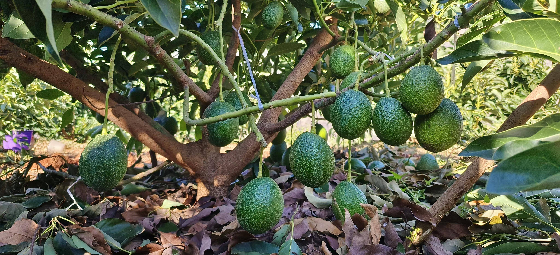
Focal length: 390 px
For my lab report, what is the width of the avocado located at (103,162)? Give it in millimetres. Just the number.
84
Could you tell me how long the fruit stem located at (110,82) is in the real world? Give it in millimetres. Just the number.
169
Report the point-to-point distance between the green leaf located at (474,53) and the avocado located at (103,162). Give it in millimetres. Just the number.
602
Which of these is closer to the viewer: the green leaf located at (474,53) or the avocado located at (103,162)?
green leaf
